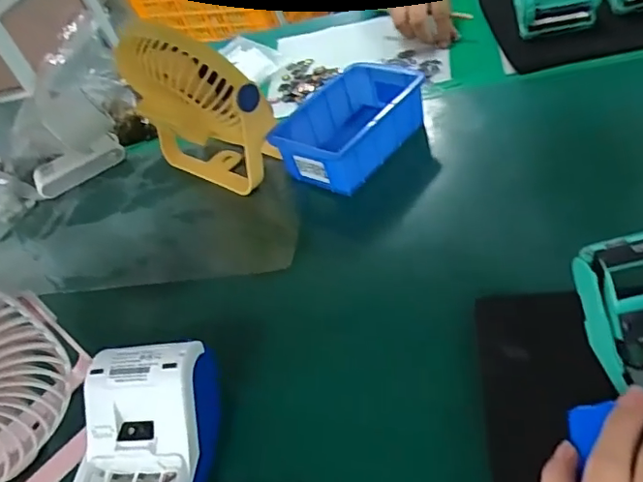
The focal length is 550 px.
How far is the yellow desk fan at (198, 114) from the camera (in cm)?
54.6
